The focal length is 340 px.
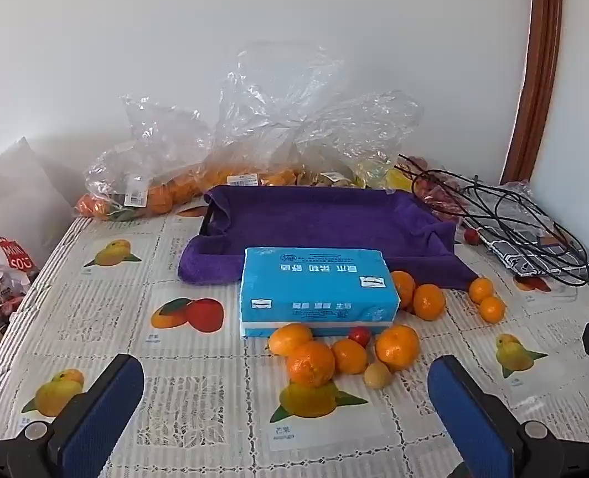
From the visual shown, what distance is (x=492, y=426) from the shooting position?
6.4cm

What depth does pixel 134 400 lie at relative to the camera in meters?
0.090

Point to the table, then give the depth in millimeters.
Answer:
(204, 430), 242 millimeters

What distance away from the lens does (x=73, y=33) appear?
458mm

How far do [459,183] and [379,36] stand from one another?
33.0 cm

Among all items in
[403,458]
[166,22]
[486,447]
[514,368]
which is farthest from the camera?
[166,22]

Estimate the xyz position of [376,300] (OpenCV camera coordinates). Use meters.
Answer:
(0.079, 0.059, 0.318)

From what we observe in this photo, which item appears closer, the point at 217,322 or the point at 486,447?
the point at 486,447

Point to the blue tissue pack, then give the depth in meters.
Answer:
(318, 289), 0.320 meters

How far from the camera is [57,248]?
45.3 centimetres

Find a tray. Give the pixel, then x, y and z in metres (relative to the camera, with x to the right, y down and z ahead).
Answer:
(208,217), at (-0.127, -0.033, 0.491)

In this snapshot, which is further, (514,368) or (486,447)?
(514,368)

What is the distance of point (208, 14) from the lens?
499mm

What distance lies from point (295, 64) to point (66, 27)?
45.6 cm

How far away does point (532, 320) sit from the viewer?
36.6 cm

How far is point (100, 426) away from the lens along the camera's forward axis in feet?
0.224

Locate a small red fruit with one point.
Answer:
(360, 334)

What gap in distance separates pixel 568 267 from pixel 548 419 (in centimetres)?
33.5

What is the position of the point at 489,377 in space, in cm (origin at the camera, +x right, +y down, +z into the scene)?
(20.7, 14.1, 29.3)

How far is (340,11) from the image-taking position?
1.720ft

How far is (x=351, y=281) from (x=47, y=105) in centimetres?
67.1
